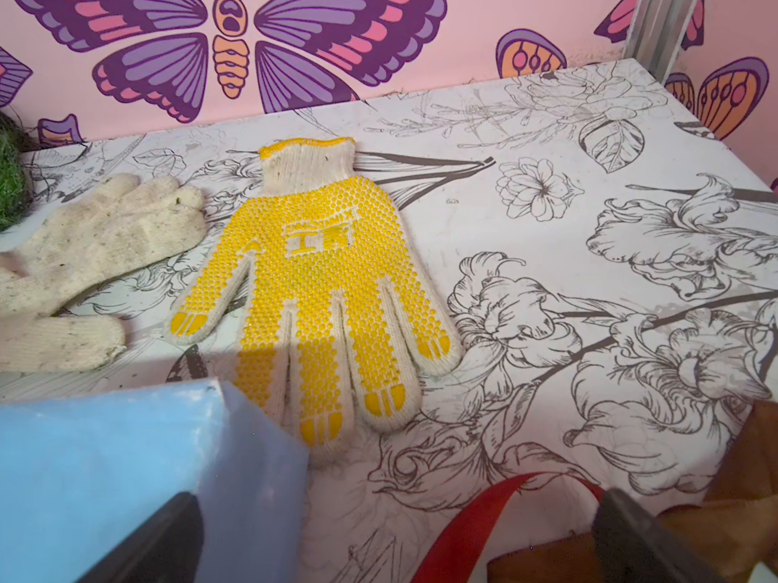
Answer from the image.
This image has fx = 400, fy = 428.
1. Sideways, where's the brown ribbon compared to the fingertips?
right by 117 mm
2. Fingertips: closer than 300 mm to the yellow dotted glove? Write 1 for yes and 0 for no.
1
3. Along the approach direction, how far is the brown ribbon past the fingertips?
25 mm
